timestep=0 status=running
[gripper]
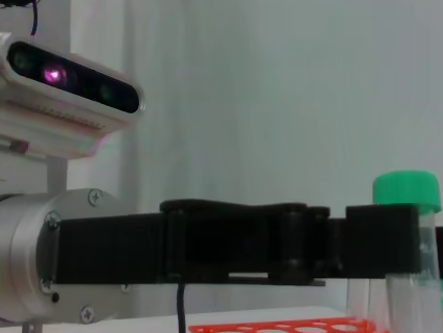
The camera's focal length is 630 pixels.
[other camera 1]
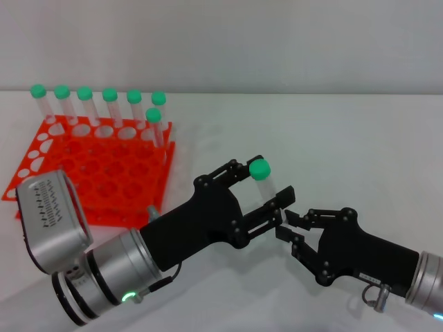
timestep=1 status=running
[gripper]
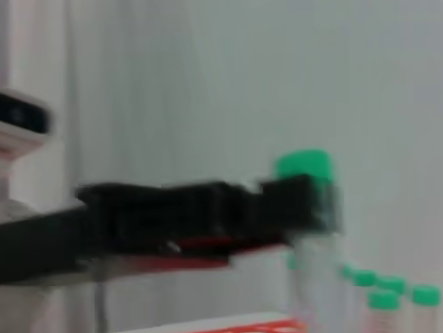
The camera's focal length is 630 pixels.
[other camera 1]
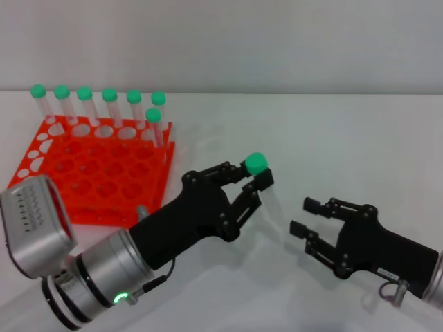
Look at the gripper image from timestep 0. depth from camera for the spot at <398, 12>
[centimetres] 73.5
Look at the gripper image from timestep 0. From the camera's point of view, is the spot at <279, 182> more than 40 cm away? Yes.
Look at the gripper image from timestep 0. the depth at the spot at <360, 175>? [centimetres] 77.8
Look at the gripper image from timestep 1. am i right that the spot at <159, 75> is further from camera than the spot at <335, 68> Yes.
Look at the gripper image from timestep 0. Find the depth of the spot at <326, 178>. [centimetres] 82.6
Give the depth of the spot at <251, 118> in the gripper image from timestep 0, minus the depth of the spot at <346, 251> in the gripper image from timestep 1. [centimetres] 23.1
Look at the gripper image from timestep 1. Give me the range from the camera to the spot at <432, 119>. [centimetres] 64.9
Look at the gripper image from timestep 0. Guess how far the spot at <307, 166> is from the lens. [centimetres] 86.0
